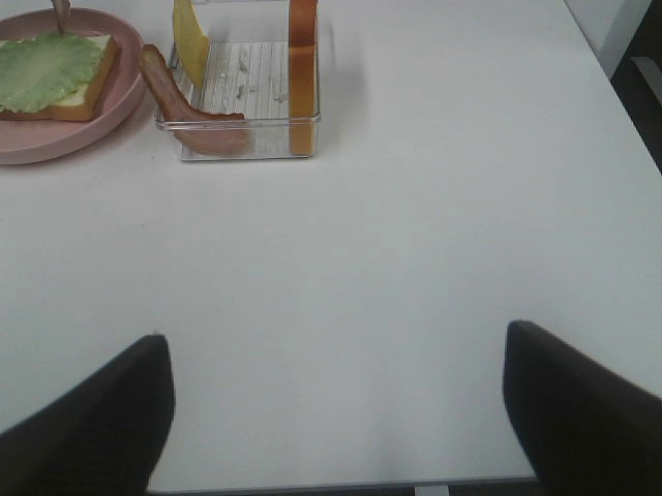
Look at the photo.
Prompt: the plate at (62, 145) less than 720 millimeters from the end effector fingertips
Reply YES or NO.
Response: YES

